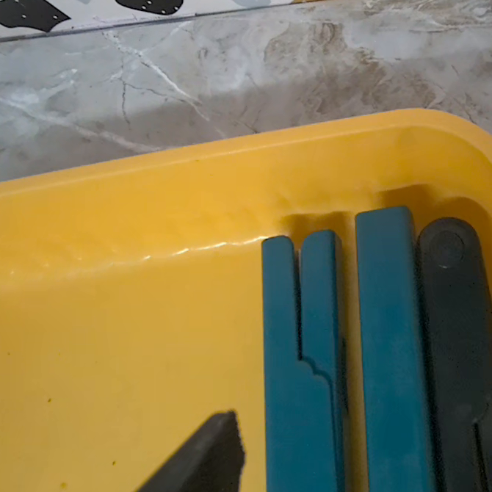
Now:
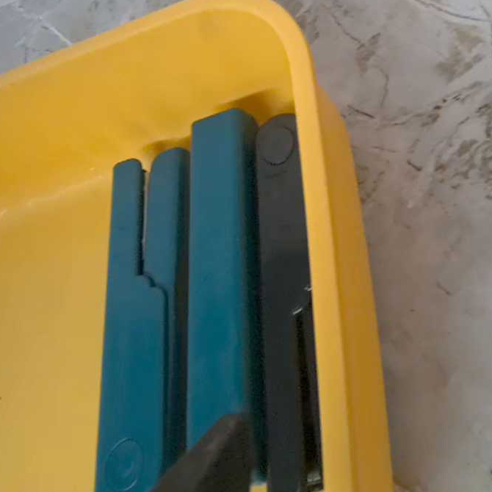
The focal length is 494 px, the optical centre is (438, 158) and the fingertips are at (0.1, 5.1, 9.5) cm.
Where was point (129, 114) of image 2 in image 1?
[281, 191]
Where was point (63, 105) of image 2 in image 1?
[229, 181]
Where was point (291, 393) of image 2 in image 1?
out of view
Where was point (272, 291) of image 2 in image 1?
[448, 397]
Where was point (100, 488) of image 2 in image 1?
out of view
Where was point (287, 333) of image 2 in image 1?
[466, 442]
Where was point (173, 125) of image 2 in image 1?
[318, 203]
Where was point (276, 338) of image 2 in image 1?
[454, 445]
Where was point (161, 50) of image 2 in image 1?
[351, 149]
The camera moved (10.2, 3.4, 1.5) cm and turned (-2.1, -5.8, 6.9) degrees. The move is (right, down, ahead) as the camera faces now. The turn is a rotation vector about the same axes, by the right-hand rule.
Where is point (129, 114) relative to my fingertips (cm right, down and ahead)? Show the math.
Same point in image 1: (281, 191)
Lens distortion: small
Without the rotation = (281, 191) rotated by (2.1, 5.8, -6.9) degrees = (339, 187)
Shift in x = 339 - 129 = 210 px
Pixels from centre = 339 - 438 = -99 px
Depth = (focal length · move right - pixels from centre · move ahead) / shift = (494 · 10.2 - (-99) · 1.5) / 210 = (5038.8 - (-148.5)) / 210 = 5187.3 / 210 = 24.7 cm
Right of the camera ≈ -15.4 cm
Down from the camera ≈ -2.0 cm
From the fingertips = (right, down, depth) - fingertips = (-15.4, -2.0, 24.7) - (0.1, 5.1, 9.5) = (-15.5, -7.1, 15.2) cm
Is that point where the fingertips would close? no
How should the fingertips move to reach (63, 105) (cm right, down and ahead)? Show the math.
Same point in image 1: (229, 181)
Lens distortion: small
Without the rotation = (229, 181) rotated by (2.1, 5.8, -6.9) degrees = (289, 183)
Shift in x = 289 - 63 = 226 px
Pixels from centre = 289 - 438 = -149 px
Depth = (focal length · move right - pixels from centre · move ahead) / shift = (494 · 10.2 - (-149) · 1.5) / 226 = (5038.8 - (-223.5)) / 226 = 5262.3 / 226 = 23.3 cm
Right of the camera ≈ -17.7 cm
Down from the camera ≈ -2.3 cm
From the fingertips = (right, down, depth) - fingertips = (-17.7, -2.3, 23.3) - (0.1, 5.1, 9.5) = (-17.8, -7.4, 13.8) cm
Is that point where the fingertips would close? no
